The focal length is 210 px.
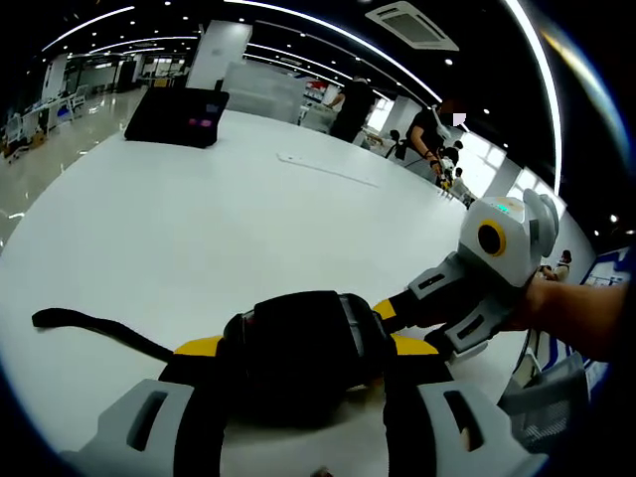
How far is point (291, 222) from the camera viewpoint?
278mm

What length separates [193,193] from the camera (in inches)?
9.63

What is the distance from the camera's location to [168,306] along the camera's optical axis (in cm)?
12.9

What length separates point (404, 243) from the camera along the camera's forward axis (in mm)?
362

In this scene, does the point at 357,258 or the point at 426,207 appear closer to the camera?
the point at 357,258

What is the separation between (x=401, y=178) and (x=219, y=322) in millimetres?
977

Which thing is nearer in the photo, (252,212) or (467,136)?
(252,212)

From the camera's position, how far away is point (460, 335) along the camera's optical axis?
115mm

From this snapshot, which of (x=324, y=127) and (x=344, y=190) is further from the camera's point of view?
(x=324, y=127)

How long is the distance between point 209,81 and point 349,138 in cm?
306.9

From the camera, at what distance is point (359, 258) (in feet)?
0.89

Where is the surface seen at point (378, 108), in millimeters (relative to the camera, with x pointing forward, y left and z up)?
(5421, -2050, 4142)

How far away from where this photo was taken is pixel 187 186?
0.25 meters

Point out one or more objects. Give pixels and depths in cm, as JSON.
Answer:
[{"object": "case", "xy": [297, 342], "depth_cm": 7.4}]

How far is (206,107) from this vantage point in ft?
1.15

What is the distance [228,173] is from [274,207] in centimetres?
11.3

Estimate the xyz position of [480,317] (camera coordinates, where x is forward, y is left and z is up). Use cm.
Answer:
(11.4, -12.8, -5.8)

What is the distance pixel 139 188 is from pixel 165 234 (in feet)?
0.37
